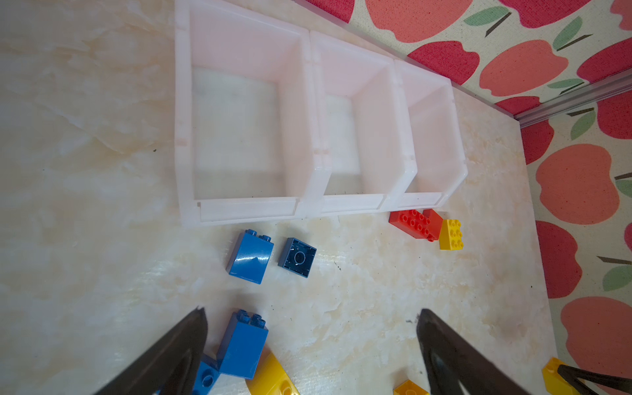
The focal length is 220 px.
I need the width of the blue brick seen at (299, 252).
36 millimeters
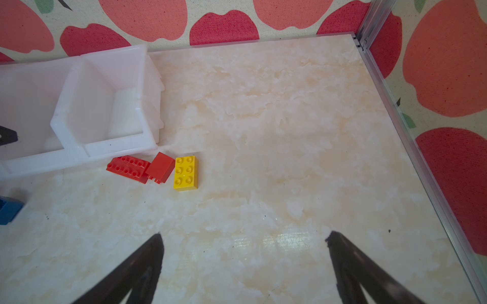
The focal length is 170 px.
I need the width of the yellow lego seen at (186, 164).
35 millimeters
